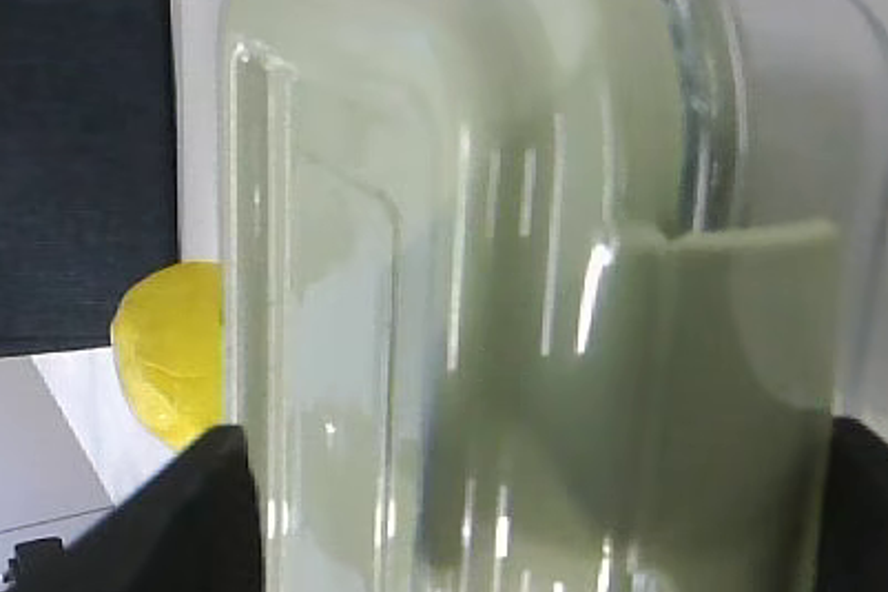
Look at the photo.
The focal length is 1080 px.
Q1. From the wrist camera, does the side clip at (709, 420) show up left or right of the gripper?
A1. right

